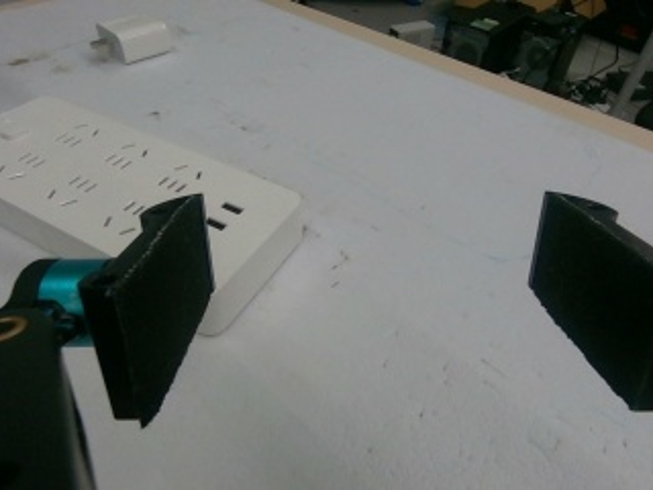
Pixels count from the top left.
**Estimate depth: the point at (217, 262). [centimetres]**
About 21.0 centimetres

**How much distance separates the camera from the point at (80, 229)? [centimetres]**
About 22.2 centimetres

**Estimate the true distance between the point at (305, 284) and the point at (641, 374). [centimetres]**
About 17.7 centimetres

